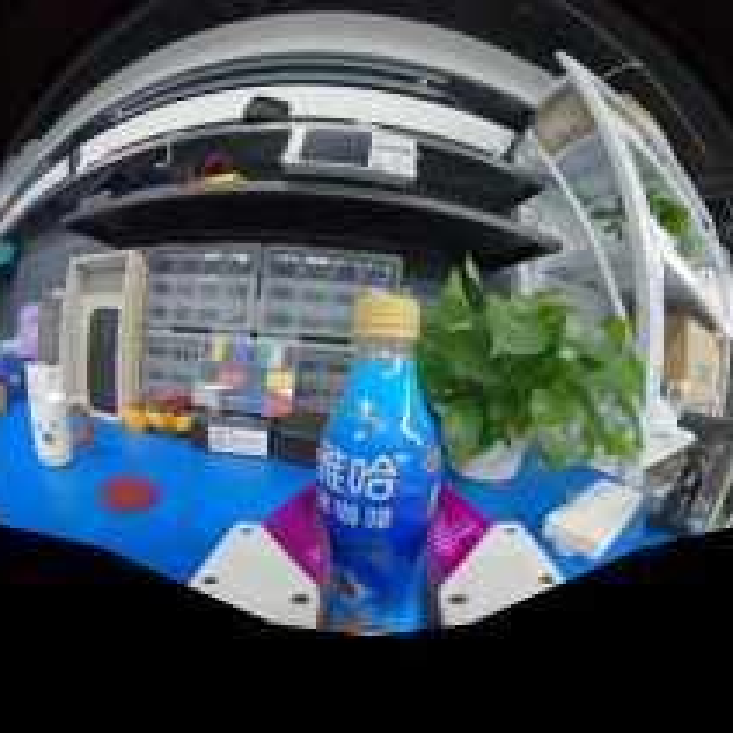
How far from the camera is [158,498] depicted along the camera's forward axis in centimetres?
27.0

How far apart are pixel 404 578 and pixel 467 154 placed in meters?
0.75

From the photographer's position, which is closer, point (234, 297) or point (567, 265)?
point (234, 297)

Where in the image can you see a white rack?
(644,234)

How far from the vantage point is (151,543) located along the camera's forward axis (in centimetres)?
19.0

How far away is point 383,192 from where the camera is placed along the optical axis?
0.44 metres

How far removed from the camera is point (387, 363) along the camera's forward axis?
0.340 ft

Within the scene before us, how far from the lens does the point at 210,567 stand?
0.06 meters

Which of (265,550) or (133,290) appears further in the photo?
(133,290)

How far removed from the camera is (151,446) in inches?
15.89

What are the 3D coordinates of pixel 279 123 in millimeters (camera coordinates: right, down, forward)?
(-198, -539, 487)

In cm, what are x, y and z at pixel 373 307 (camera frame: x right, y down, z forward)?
(0.2, -2.0, 10.3)

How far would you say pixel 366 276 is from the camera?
0.59m

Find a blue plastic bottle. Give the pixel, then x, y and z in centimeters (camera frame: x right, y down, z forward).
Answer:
[376,477], at (0.3, 3.6, 9.4)

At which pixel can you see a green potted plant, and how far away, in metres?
[512, 363], 0.320 metres

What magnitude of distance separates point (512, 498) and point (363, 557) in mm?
370

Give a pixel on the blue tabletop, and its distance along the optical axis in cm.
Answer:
(192, 495), 30.3 cm

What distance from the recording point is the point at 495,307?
0.25 metres

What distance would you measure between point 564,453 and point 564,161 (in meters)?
0.93

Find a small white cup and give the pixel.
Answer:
[53,418]

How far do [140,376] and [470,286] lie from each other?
0.88 m

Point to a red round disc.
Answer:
(126, 495)

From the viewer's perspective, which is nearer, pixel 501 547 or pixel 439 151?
pixel 501 547
